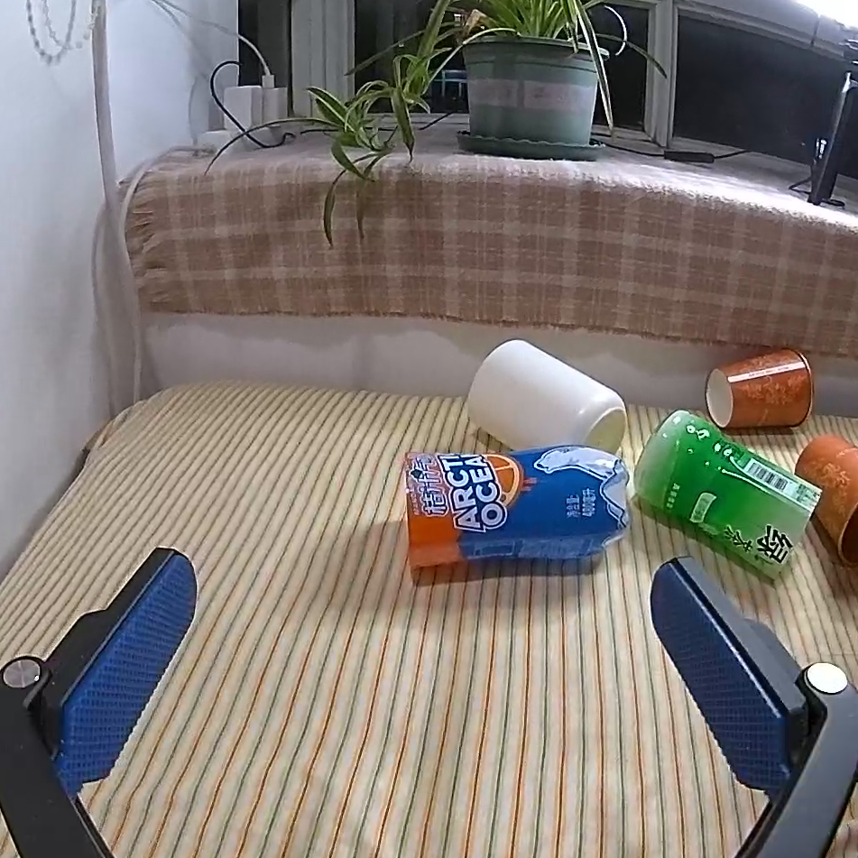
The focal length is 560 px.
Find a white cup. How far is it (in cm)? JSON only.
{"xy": [548, 409], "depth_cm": 35.0}
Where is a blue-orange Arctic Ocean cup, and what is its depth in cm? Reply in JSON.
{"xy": [516, 508], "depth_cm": 27.8}
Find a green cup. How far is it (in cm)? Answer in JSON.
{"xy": [724, 494], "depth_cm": 29.0}
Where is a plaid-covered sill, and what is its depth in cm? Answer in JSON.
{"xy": [552, 255], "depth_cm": 42.4}
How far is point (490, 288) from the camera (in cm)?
44.2
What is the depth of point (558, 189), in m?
0.40
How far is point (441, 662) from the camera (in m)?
0.25
